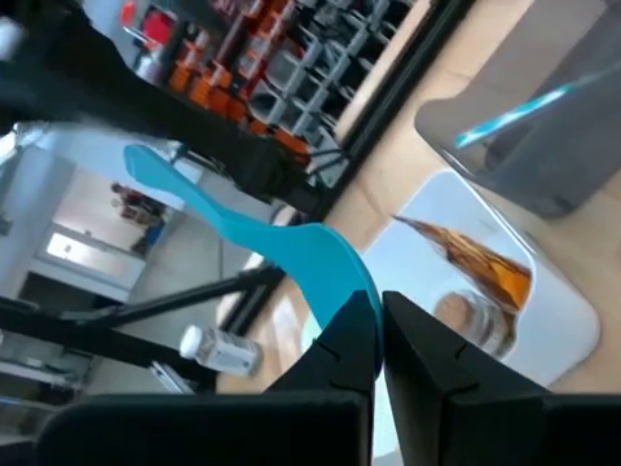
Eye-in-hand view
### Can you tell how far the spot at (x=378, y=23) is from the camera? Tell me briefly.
The camera is 2.00 metres from the spot at (x=378, y=23).

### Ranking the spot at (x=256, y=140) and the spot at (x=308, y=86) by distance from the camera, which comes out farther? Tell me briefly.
The spot at (x=308, y=86) is deeper.

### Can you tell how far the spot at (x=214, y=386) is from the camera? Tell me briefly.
Roughly 0.72 metres.

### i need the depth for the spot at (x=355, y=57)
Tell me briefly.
It's about 2.05 metres away.

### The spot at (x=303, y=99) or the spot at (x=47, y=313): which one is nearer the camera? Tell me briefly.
The spot at (x=47, y=313), I think.

